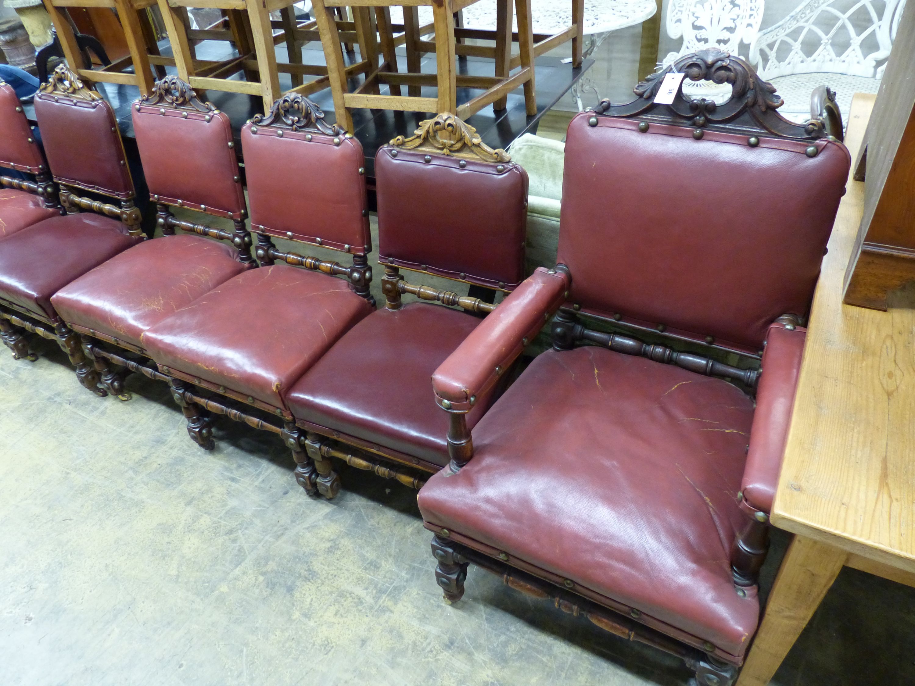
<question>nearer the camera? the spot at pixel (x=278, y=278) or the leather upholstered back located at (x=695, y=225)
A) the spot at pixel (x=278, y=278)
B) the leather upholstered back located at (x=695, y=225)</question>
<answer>B</answer>
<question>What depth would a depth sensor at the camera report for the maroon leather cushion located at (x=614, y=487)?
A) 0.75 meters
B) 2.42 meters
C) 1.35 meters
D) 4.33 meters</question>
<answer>C</answer>
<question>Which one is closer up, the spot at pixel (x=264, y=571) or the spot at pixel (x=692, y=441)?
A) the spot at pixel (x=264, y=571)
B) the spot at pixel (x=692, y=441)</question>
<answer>B</answer>
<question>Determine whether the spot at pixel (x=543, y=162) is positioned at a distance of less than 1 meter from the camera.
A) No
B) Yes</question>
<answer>A</answer>
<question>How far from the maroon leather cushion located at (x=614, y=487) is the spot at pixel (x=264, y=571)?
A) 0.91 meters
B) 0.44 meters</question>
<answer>A</answer>
